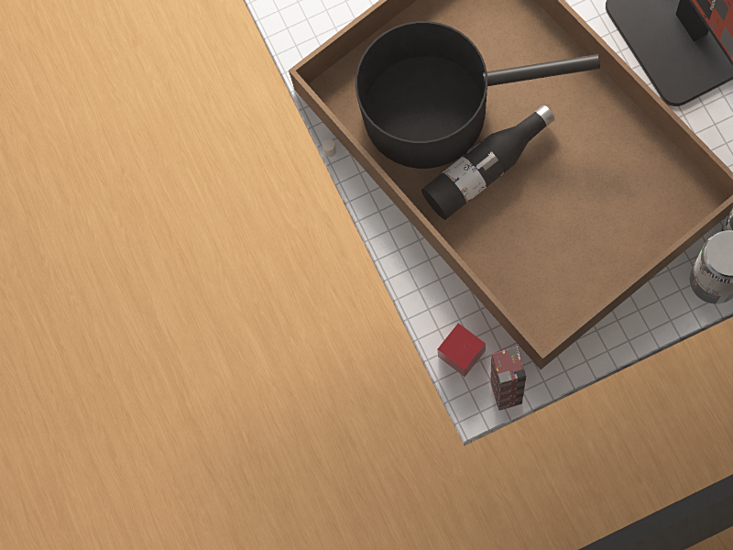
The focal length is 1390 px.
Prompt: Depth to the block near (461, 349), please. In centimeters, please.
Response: 204

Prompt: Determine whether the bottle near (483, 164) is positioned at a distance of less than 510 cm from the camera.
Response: yes

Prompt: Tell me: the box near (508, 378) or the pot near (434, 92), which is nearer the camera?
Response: box

